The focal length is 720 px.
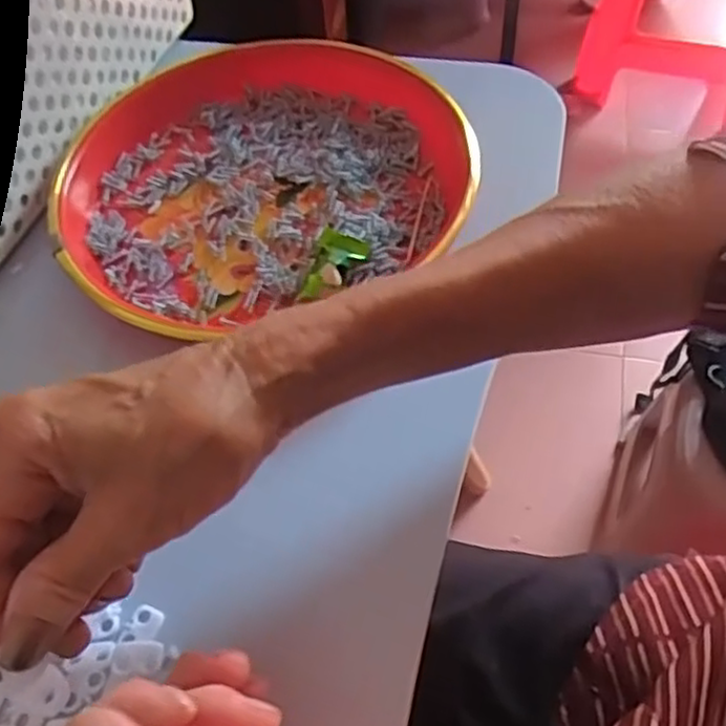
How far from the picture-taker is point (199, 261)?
374 mm

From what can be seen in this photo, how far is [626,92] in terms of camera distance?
1544 millimetres

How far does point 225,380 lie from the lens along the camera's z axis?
8.71 inches

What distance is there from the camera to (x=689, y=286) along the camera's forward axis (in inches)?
10.27

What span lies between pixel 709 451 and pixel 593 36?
121.1cm

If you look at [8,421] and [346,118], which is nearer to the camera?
[8,421]

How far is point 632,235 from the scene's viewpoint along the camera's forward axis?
250mm

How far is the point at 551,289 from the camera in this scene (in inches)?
9.91

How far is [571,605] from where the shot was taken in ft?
1.301

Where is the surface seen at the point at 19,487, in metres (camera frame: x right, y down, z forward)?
(-0.101, 0.037, 0.214)

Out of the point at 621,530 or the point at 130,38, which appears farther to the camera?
the point at 621,530

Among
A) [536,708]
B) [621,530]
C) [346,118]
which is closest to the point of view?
[536,708]

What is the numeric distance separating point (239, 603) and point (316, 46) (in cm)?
32.0

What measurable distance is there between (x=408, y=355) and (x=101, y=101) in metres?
0.285

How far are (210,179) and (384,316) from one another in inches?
8.38

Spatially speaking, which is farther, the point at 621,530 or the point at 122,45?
the point at 621,530

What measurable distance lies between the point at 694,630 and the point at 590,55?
4.855 feet

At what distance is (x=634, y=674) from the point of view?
37.3 cm

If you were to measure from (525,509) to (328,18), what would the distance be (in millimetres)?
1466

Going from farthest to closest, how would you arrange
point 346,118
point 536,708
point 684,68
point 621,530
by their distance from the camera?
point 684,68
point 621,530
point 346,118
point 536,708

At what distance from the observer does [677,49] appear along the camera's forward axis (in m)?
1.445

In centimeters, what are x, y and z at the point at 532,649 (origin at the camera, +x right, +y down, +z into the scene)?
(9.1, 15.4, 39.0)

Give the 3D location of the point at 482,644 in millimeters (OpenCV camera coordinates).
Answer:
(65, 153, 394)
